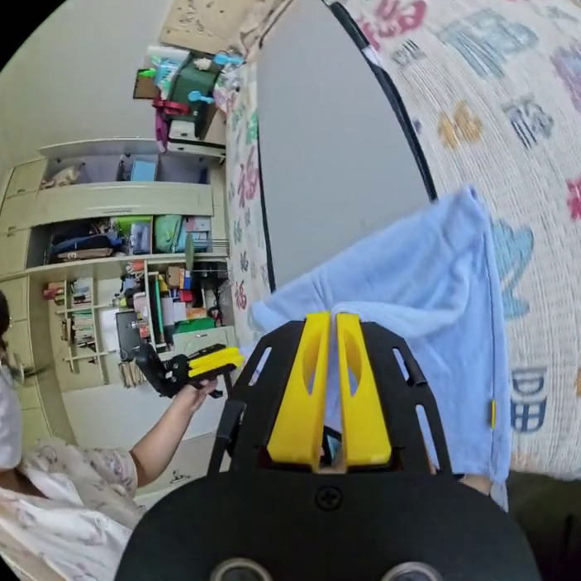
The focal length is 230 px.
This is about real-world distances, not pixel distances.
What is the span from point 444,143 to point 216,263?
2.58 m

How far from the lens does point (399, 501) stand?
34 millimetres

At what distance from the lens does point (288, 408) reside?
69mm

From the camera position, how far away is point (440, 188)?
247 mm

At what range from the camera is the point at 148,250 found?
7.323ft

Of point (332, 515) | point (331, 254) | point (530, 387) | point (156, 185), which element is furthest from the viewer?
point (156, 185)

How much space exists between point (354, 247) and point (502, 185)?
22.2 centimetres

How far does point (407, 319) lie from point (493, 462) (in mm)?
228

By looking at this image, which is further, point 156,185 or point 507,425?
point 156,185

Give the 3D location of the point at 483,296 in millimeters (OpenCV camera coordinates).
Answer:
(212, 0, 203)

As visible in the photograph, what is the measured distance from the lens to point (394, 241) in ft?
0.90

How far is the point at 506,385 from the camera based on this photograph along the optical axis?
17.3 centimetres

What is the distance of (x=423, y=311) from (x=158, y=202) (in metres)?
2.75

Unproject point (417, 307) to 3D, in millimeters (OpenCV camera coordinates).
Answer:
(156, 18, 259)

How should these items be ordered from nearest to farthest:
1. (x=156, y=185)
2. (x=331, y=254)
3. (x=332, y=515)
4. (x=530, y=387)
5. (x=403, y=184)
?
(x=332, y=515) → (x=530, y=387) → (x=403, y=184) → (x=331, y=254) → (x=156, y=185)

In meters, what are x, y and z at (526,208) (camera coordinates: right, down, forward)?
(0.247, -0.101, 0.161)

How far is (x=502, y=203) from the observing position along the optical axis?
18.5 centimetres

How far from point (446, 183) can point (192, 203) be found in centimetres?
274.9

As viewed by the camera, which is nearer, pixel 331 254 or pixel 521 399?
pixel 521 399

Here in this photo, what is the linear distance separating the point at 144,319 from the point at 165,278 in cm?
54.0

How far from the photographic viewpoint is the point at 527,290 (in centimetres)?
16.6

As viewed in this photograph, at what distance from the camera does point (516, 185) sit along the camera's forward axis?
167 mm
